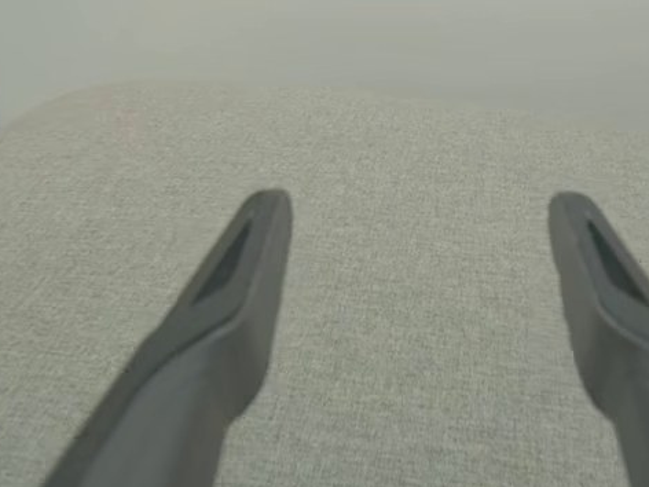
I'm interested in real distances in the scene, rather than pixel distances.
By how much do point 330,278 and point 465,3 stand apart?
19.14 inches

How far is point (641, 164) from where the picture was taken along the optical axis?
1.207 feet

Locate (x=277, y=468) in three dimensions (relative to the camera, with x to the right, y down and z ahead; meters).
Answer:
(-0.015, 0.073, 0.236)

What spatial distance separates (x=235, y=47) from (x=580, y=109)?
1.327 feet

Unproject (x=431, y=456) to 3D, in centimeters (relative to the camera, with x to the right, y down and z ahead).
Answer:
(3.6, 7.1, 23.2)

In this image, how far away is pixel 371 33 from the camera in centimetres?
73.4

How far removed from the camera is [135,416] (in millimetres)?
73

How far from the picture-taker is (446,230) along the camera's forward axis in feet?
1.061

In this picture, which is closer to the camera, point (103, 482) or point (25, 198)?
point (103, 482)

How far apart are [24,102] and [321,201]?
720 millimetres

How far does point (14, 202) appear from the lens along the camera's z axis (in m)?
0.375

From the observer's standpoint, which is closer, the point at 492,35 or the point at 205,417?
the point at 205,417

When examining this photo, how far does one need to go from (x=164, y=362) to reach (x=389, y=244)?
244mm

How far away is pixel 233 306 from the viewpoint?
84 millimetres

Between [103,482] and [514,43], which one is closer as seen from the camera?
[103,482]

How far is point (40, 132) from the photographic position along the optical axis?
1.465ft

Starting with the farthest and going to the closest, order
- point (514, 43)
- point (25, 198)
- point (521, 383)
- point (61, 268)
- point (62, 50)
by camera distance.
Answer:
1. point (62, 50)
2. point (514, 43)
3. point (25, 198)
4. point (61, 268)
5. point (521, 383)

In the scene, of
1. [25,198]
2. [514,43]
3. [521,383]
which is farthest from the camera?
[514,43]

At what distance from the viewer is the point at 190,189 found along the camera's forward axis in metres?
0.369

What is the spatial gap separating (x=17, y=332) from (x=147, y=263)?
56 mm

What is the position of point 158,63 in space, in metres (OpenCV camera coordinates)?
(-0.198, -0.217, 0.836)

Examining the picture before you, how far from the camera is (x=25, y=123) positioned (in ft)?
1.535

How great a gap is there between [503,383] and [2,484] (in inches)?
6.63
